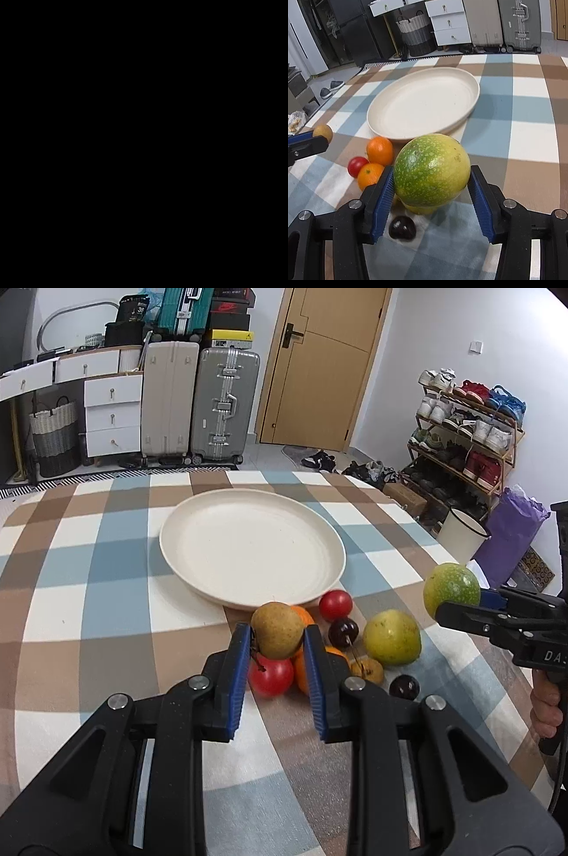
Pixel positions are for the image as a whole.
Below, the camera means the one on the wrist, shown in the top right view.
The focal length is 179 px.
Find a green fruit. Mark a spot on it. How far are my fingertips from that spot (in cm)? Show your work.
Where the fingertips would meet: pixel (433, 175), depth ≈ 12.9 cm
Green fruit: pixel (431, 176), depth ≈ 9.1 cm
Ahead = object depth − fingertip depth = 9.1 − 12.9 = -3.8 cm
Right of the fingertips ≈ -0.1 cm
Down from the fingertips ≈ -1.0 cm
Straight-line distance = √(ahead² + right² + down²) = √((-3.8)² + (-0.1)² + (-1.0)²) = 3.9 cm
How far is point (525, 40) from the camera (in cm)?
129.0
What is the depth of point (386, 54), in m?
2.089
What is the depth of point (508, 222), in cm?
6.5
